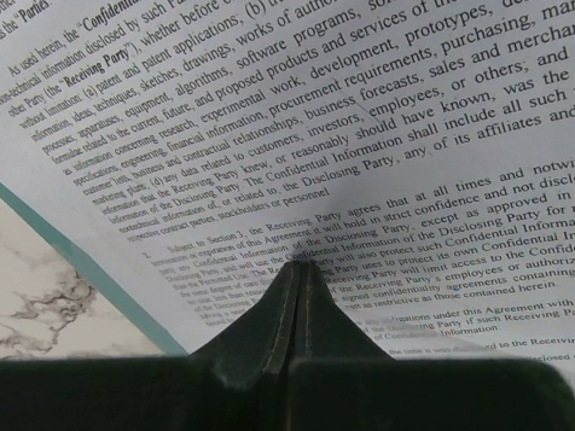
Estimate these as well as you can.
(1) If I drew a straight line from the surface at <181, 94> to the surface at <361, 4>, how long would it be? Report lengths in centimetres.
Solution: 5.1 centimetres
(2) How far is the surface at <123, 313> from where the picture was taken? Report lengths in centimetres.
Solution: 21.1 centimetres
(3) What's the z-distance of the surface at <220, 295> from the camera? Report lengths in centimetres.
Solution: 17.6 centimetres
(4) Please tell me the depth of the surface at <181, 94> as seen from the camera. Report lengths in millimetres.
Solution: 119 millimetres
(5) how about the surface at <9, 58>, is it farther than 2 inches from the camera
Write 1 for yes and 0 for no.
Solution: 1
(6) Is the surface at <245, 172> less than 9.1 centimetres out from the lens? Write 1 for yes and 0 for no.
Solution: 0
